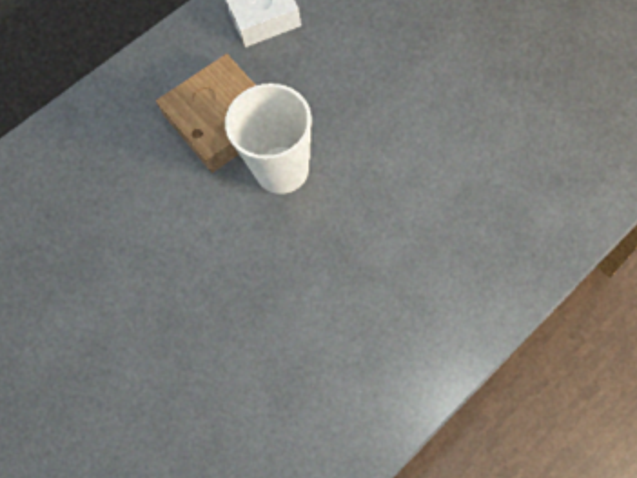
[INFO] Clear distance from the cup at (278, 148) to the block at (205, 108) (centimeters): 1.3
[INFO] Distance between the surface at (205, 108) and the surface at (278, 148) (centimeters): 8.8
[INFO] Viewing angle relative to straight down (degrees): 22
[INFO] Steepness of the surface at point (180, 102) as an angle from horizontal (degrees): 0
